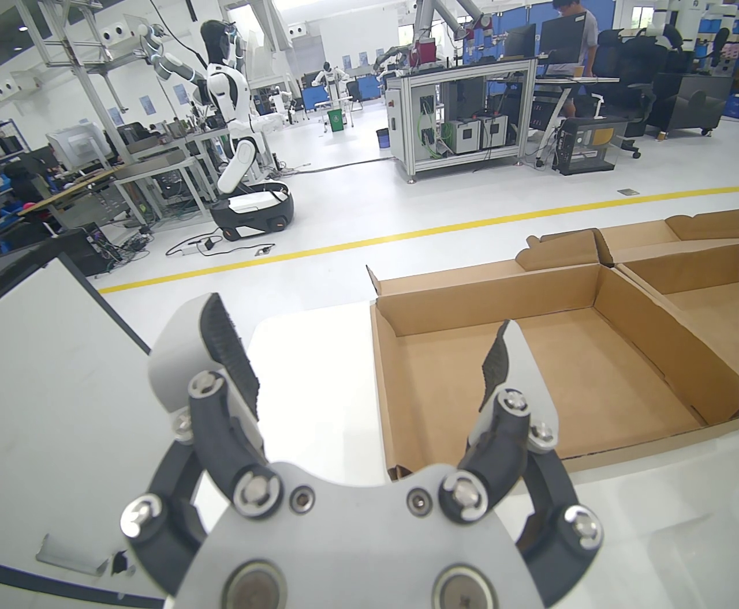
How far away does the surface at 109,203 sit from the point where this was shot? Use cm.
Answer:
320.8
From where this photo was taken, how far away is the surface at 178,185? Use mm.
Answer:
3270
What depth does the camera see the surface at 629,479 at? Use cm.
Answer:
22.5
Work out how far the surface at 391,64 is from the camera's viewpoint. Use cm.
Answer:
330.1
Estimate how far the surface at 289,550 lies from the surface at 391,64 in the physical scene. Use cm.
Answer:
450.2
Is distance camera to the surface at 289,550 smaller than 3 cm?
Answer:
No.
